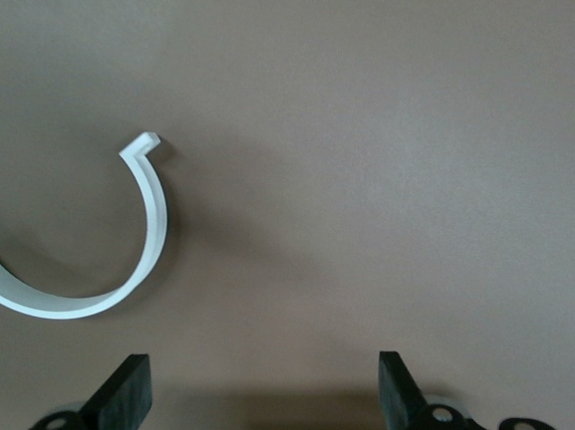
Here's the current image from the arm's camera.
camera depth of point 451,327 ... 13 in.
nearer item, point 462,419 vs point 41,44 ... Point 462,419.
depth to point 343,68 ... 11 in.
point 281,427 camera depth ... 14 in.
